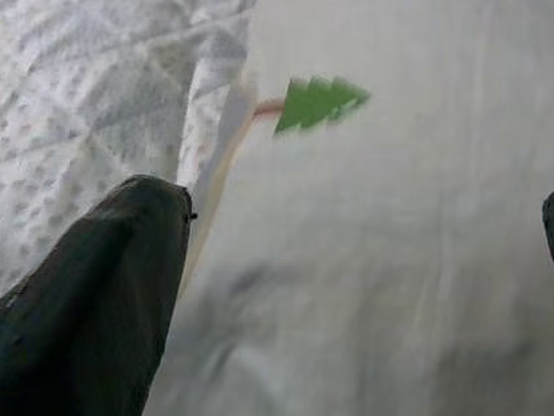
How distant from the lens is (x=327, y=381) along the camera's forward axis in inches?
9.37

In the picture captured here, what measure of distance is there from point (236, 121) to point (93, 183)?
0.525 ft

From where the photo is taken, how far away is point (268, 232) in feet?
0.79

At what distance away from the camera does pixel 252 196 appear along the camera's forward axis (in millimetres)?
248

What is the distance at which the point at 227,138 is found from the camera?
285 mm

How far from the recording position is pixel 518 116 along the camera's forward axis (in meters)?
0.23

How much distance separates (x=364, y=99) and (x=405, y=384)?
4.99 inches

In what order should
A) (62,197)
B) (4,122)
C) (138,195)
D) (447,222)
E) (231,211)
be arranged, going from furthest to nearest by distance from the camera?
1. (4,122)
2. (62,197)
3. (231,211)
4. (447,222)
5. (138,195)

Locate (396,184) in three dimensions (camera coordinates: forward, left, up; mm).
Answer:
(228, -51, 10)

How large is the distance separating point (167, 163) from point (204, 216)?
0.576 feet

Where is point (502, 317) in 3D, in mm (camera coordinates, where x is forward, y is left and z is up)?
(217, -91, -44)

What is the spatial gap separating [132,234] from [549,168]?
7.52 inches

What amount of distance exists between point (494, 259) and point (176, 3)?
49.8 centimetres

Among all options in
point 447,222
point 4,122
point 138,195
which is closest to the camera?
point 138,195

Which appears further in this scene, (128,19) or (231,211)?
(128,19)

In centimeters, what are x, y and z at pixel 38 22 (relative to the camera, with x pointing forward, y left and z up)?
(54.9, 23.5, 18.4)

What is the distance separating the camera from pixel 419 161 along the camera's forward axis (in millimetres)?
228

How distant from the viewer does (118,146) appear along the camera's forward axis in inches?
17.01

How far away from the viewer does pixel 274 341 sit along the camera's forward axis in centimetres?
24.7

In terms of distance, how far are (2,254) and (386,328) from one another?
0.25 m

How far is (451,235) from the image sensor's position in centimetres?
21.8

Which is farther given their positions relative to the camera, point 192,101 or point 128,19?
point 128,19
